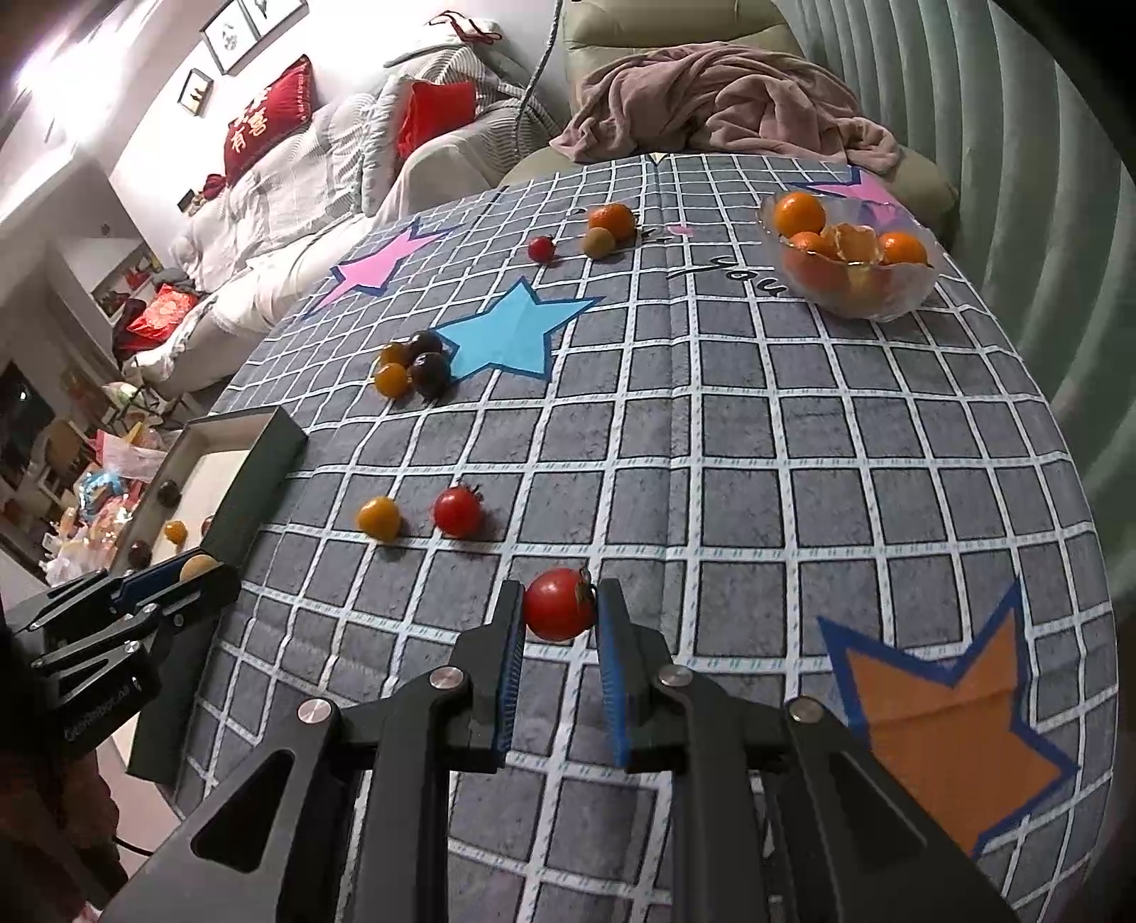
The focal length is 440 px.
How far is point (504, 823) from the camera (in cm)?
12.0
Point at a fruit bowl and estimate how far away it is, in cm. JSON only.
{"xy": [865, 290], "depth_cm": 17.8}
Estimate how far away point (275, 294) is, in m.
1.146
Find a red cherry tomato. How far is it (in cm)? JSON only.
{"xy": [542, 248], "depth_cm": 31.9}
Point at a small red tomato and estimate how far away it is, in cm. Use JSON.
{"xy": [558, 607], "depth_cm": 10.5}
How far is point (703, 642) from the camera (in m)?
0.141
